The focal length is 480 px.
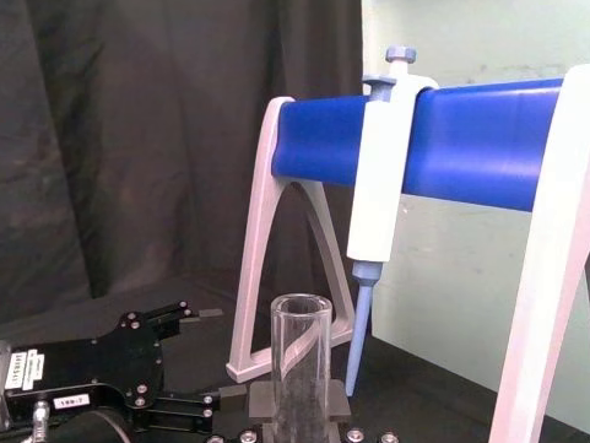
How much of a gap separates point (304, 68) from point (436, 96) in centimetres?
52.9

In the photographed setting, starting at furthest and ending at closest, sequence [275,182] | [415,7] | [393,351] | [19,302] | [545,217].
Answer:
[415,7], [19,302], [393,351], [275,182], [545,217]

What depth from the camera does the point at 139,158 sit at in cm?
73.6

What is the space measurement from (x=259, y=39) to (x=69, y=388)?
0.640 m

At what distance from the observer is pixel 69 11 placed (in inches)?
25.06

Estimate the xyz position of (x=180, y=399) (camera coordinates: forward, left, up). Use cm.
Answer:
(30.3, 7.4, -11.5)

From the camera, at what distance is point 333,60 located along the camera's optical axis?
81.3 centimetres

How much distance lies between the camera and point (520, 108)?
0.266m

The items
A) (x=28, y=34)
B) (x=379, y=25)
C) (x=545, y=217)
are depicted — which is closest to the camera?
(x=545, y=217)

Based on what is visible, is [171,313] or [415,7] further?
[415,7]

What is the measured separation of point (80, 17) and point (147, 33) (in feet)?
0.313

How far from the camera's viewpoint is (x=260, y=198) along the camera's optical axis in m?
0.464

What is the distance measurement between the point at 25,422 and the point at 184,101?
563 millimetres

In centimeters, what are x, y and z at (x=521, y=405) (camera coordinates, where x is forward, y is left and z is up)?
(25.3, -11.7, -9.5)

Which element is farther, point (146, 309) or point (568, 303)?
point (146, 309)

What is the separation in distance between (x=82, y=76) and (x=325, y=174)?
45.0 cm

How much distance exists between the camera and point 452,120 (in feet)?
0.984

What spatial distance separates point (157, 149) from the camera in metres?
0.749

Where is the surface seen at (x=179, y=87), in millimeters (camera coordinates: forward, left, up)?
(746, 179, 207)

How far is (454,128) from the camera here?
29.8 cm

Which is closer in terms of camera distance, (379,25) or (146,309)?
(146,309)

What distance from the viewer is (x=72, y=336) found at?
0.602 metres

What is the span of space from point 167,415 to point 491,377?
663 mm
